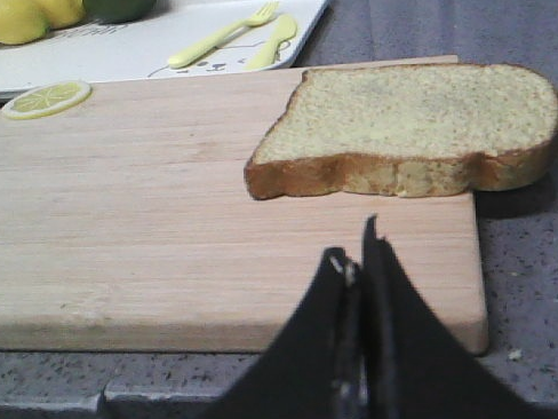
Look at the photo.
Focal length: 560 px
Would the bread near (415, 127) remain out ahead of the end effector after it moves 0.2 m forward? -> no
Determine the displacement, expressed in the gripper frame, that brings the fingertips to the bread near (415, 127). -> right: 0.028 m, down: 0.022 m, forward: 0.158 m
